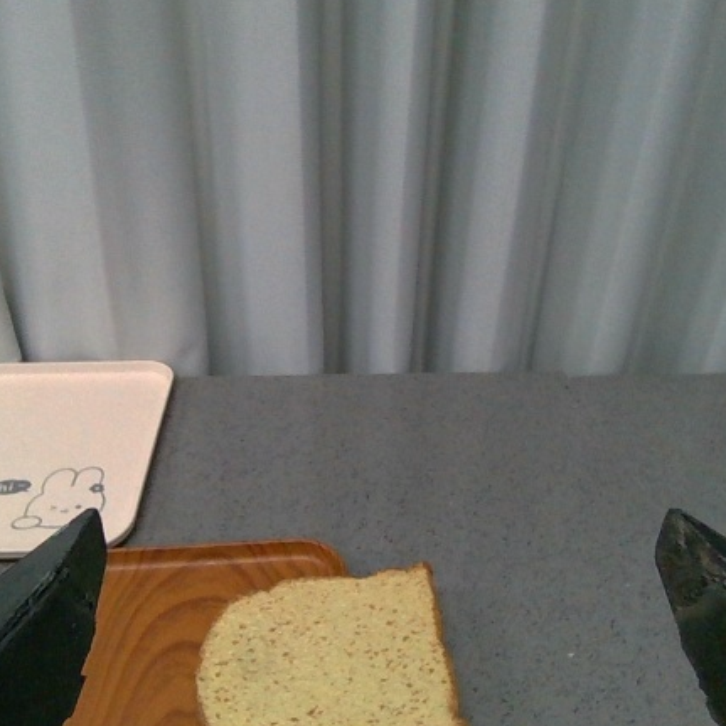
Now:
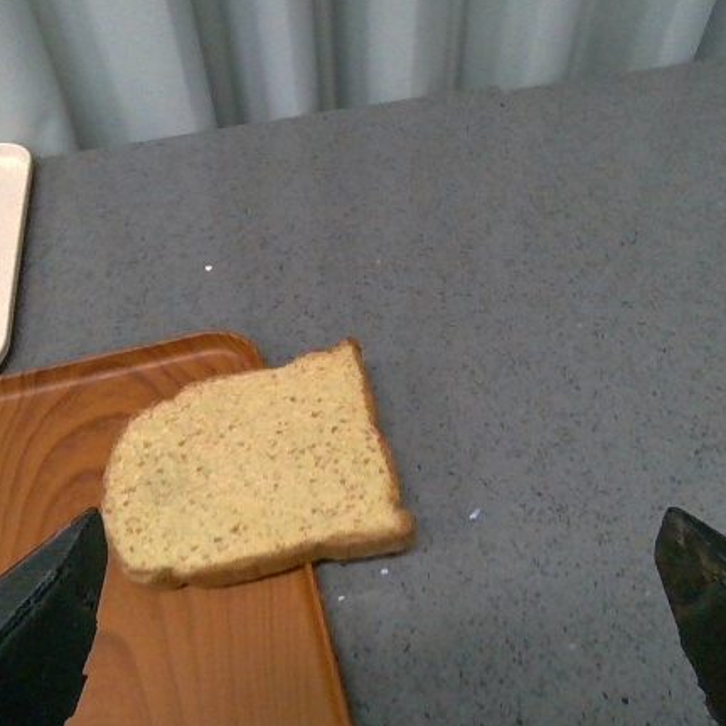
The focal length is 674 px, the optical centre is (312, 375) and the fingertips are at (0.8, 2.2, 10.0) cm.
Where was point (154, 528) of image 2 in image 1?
[239, 700]
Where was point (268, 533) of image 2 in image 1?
[340, 720]
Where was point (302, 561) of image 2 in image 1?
out of view
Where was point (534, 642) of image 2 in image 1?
out of view
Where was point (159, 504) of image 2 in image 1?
[246, 679]
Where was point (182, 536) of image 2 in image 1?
[264, 711]
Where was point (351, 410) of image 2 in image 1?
[421, 623]
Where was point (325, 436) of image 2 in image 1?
[397, 643]
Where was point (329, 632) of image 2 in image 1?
out of view
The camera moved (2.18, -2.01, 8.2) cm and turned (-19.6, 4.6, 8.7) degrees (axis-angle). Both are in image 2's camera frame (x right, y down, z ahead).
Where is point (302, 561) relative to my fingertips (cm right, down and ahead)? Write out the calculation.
Same point in image 1: out of view, so can't triangulate
Depth by eye ≈ 30.4 cm
Right of the camera = (x - centre x) × depth / focal length = (302 - 312) × 30.4 / 674 = -0.5 cm
Down from the camera = (y - centre y) × depth / focal length = (561 - 375) × 30.4 / 674 = 8.4 cm
From the fingertips = (right, down, depth) - fingertips = (-0.5, 8.4, 30.4) - (0.8, 2.2, 10.0) = (-1.3, 6.2, 20.4) cm
Would the fingertips close on that exact spot? no
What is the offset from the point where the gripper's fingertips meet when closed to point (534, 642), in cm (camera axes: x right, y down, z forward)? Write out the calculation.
Same point in image 1: out of view, so can't triangulate
Depth by eye ≈ 28.9 cm
Right of the camera ≈ 9.6 cm
Down from the camera ≈ 11.6 cm
From the fingertips = (right, down, depth) - fingertips = (9.6, 11.6, 28.9) - (0.8, 2.2, 10.0) = (8.8, 9.4, 18.9) cm
Would the fingertips close on that exact spot? no
